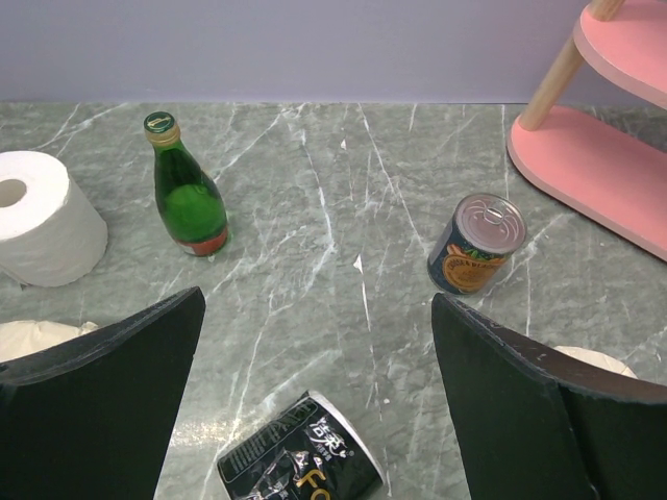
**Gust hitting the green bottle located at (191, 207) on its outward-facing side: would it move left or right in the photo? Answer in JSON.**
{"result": "right"}

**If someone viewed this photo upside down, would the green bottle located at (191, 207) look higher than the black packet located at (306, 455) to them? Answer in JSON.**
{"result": "no"}

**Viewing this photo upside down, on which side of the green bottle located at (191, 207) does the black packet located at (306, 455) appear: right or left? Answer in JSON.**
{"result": "left"}

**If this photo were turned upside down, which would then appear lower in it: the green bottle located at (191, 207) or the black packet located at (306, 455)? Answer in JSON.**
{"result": "the green bottle"}

